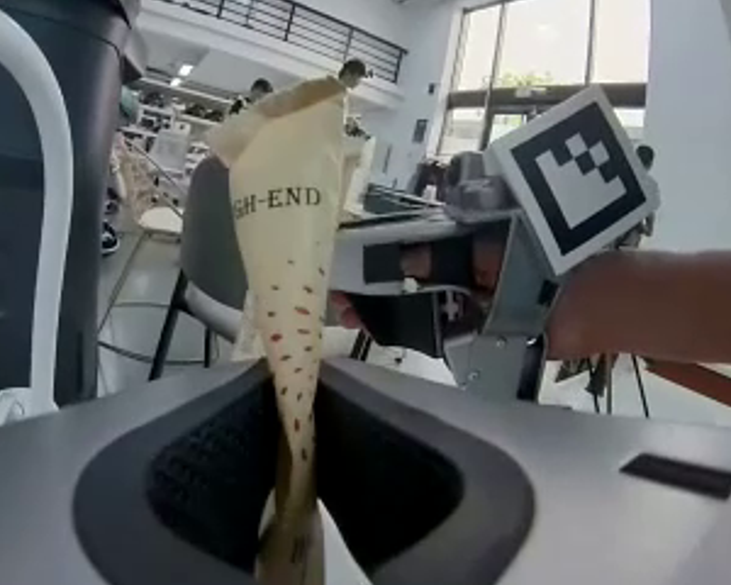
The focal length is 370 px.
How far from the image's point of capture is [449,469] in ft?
0.22

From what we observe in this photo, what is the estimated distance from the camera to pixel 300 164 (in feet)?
0.32

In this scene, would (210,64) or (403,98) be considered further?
(403,98)

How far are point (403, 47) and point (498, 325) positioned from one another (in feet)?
23.75

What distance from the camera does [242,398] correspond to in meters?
0.09

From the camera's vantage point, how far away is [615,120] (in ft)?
0.48

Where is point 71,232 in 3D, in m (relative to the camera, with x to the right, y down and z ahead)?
(-0.421, -0.062, 0.428)

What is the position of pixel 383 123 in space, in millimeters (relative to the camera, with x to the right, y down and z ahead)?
(426, -3057, 6336)

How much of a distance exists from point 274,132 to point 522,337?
0.502 feet

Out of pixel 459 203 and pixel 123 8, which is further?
pixel 123 8

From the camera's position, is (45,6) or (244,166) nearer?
(244,166)

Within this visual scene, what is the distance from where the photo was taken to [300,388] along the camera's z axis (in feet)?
0.33

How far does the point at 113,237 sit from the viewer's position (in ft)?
5.96

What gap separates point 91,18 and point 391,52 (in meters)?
6.81

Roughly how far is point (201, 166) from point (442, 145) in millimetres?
5901

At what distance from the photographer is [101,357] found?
1122mm

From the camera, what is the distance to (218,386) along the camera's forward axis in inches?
3.48

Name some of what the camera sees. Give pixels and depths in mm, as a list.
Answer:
- sleeve [293,281]: 98 mm
